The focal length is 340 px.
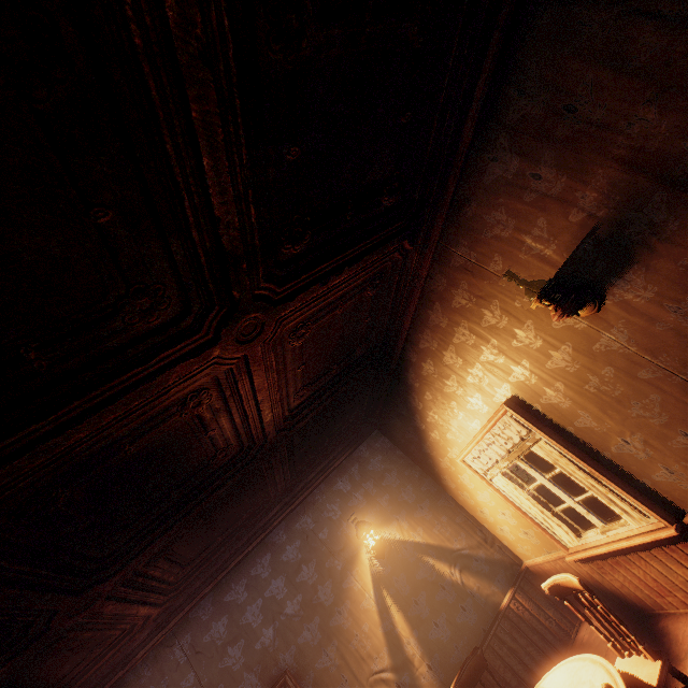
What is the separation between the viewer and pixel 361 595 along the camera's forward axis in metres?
4.64

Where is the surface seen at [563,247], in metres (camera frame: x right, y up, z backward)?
(1.58, 0.69, -2.47)

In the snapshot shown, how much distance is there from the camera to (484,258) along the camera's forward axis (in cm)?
295

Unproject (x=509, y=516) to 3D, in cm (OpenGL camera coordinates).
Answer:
(226, -236, -470)

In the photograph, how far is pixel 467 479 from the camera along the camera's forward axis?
4.97 m

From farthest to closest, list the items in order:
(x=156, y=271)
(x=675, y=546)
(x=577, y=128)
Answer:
(x=675, y=546) → (x=577, y=128) → (x=156, y=271)

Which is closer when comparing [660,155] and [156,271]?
[156,271]

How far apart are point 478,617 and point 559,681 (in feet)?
6.16

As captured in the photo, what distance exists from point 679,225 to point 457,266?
4.90 feet

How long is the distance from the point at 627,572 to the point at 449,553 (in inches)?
83.2

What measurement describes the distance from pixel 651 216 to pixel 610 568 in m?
3.83

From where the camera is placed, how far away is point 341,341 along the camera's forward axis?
133 inches

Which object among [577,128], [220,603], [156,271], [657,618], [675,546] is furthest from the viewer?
[220,603]

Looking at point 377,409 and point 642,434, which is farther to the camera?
point 377,409

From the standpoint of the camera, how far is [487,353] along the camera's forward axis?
11.4 feet

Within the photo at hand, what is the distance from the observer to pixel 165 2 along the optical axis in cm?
104

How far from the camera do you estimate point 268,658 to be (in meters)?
4.18

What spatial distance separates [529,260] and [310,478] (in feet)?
14.5

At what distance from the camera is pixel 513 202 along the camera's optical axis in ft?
8.36

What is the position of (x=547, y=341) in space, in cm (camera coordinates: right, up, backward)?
(174, 2, -294)

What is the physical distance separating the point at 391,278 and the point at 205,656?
4.96m

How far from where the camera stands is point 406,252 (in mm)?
3277

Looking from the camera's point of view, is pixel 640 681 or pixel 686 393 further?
pixel 640 681
